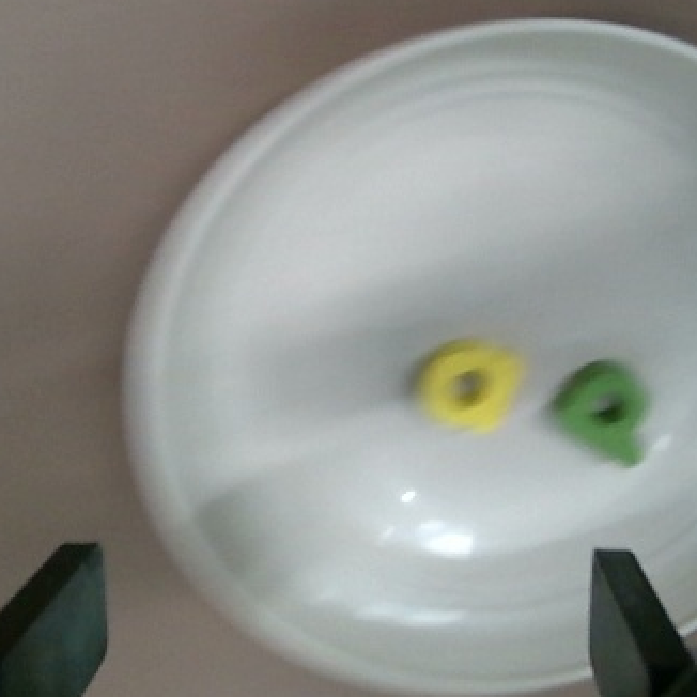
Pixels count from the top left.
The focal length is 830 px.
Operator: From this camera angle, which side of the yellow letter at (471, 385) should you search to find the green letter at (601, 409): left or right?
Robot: right
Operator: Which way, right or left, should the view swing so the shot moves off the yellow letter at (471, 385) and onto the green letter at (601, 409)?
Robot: right
